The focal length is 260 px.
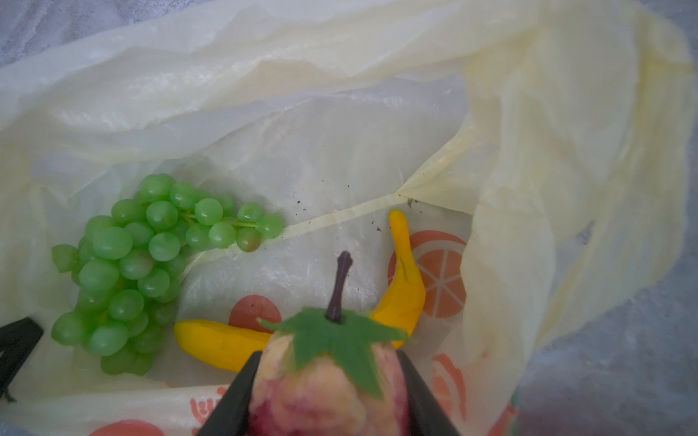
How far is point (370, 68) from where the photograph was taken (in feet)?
0.339

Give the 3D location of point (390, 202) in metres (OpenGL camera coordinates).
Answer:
(0.032, 0.012, -0.207)

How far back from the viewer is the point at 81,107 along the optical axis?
0.110 meters

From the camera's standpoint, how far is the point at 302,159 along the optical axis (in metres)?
0.215

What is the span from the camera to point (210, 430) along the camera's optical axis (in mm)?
62

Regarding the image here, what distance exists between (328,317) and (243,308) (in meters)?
0.147

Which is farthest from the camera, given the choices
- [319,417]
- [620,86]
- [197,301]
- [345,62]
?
[197,301]

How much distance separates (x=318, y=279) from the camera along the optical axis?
20.1 centimetres

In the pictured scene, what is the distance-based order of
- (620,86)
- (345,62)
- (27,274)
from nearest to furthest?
(620,86)
(345,62)
(27,274)

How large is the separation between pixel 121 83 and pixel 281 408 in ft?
0.439

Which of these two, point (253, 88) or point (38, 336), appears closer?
point (253, 88)

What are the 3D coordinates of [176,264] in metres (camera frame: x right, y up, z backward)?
(-0.128, -0.032, -0.183)

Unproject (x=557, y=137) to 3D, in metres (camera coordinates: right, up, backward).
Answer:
(0.067, 0.024, -0.088)

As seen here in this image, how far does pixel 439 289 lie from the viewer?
7.61 inches

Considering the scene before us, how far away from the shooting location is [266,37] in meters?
0.099

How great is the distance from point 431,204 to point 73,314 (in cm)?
24.2

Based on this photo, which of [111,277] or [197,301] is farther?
[197,301]

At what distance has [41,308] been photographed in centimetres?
13.9

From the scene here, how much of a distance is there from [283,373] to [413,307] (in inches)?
4.83

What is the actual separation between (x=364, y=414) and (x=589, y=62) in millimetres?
112

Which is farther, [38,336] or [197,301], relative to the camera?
[197,301]

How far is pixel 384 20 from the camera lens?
0.312 ft

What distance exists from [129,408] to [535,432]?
0.816 ft
